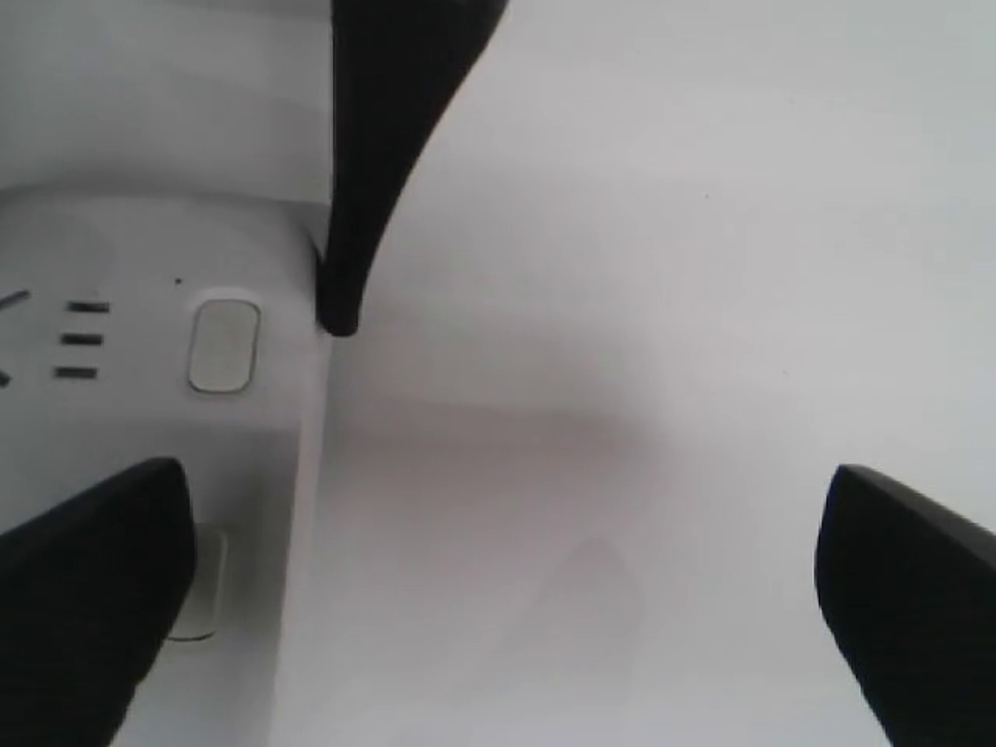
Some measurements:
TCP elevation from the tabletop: 1.7 in.
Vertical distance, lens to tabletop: 6.6 in.
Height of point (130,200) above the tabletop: 1.1 in.
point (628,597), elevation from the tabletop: 0.0 in.
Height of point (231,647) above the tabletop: 1.1 in.
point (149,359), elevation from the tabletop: 1.1 in.
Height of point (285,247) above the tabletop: 1.0 in.
